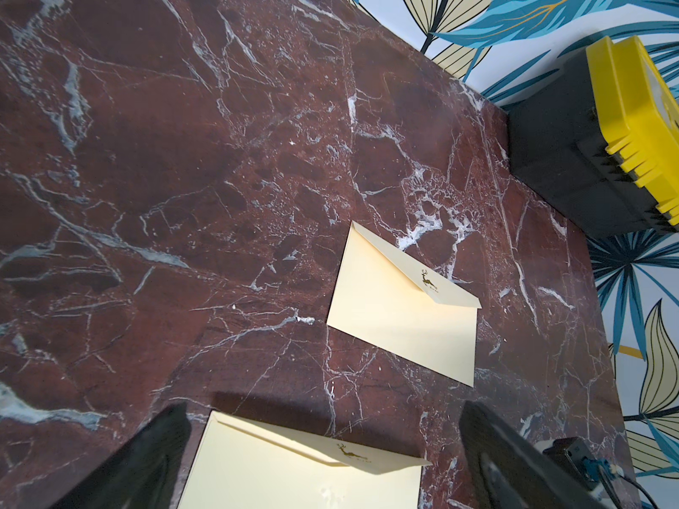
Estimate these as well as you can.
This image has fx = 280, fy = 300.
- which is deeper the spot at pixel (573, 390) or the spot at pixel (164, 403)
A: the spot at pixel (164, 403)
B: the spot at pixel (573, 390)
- B
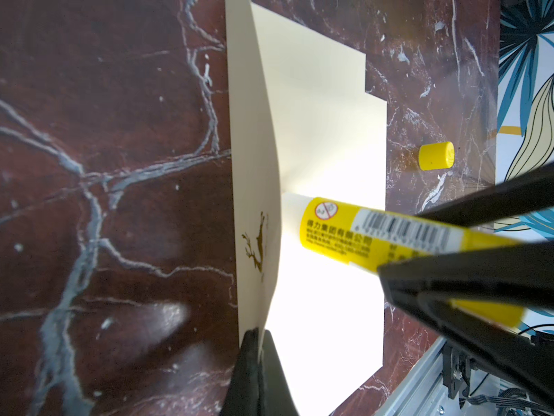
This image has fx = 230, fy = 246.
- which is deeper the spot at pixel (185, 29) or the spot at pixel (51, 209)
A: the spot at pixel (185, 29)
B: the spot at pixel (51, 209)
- A
